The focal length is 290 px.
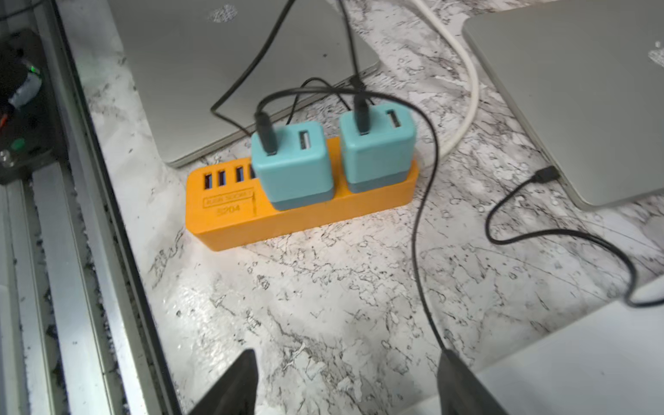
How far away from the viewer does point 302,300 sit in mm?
198

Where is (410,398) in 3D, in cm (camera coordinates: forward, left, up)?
(16.7, -4.7, -10.4)

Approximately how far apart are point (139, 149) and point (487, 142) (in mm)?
308

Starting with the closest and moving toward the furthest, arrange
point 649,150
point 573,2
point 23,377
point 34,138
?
1. point 23,377
2. point 649,150
3. point 34,138
4. point 573,2

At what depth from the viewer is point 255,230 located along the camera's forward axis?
20.5cm

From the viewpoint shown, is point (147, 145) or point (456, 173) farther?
point (147, 145)

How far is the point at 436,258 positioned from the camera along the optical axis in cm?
20.3

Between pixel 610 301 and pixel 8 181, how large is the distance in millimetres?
472

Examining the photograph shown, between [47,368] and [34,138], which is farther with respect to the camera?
[34,138]

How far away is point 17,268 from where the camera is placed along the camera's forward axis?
22.7cm

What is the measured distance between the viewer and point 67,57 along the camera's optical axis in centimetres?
34.0

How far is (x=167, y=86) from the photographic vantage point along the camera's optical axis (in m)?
0.288

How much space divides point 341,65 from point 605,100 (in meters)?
0.240

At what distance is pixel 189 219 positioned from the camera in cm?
19.7

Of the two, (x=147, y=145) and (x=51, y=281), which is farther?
(x=147, y=145)

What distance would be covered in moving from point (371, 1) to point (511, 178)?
0.260 meters

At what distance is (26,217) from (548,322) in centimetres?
39.5

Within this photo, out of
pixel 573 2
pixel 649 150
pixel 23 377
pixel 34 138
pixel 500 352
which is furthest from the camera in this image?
pixel 573 2

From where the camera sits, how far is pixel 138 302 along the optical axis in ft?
0.696

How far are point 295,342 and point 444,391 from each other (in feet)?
0.370

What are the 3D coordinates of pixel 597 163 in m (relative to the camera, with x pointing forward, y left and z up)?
(0.212, -0.207, 0.032)

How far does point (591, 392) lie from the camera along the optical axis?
149 mm

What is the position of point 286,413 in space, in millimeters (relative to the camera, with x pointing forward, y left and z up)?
(170, 26, -111)
